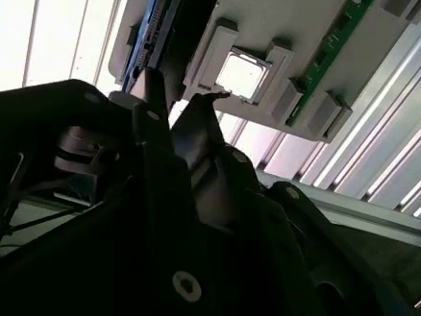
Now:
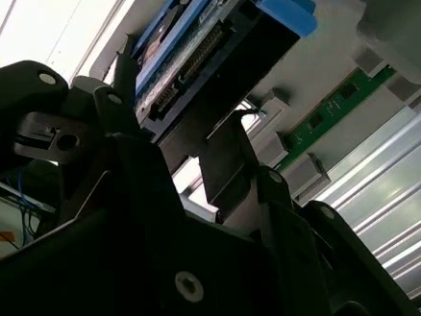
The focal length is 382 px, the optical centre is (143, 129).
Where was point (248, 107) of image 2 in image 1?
[253, 61]
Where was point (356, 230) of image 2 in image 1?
[400, 156]
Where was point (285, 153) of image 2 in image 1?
[300, 95]
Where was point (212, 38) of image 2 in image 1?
[160, 3]
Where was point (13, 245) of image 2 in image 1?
hidden
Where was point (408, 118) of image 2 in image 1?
[418, 32]
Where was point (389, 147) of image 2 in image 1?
[407, 65]
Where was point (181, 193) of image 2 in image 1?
hidden
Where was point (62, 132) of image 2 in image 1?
moved
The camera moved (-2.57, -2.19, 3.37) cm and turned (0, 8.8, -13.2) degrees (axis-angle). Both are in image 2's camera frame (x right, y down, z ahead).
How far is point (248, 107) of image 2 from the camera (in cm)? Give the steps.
Match in image 1: (253, 61)
Lens distortion: small
With the camera's turn undone = (253, 61) rotated by (0, -8.8, 13.2) degrees = (204, 83)
Disparity in x = 204 - 248 = -44 px
Pixels from centre = 204 - 143 = 61 px
Depth = (focal length * move right - pixels from centre * move ahead) / disparity = (382 * (-2.57) - 61 * 3.37) / (-44) = (-981.74 - 205.57) / (-44) = -1187.31 / (-44) = 27.0 cm
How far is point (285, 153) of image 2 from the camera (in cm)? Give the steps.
Match in image 1: (300, 95)
Lens distortion: small
With the camera's turn undone = (300, 95) rotated by (0, -8.8, 13.2) degrees = (239, 125)
Disparity in x = 239 - 285 = -46 px
Pixels from centre = 239 - 143 = 96 px
Depth = (focal length * move right - pixels from centre * move ahead) / disparity = (382 * (-2.57) - 96 * 3.37) / (-46) = (-981.74 - 323.52) / (-46) = -1305.26 / (-46) = 28.4 cm
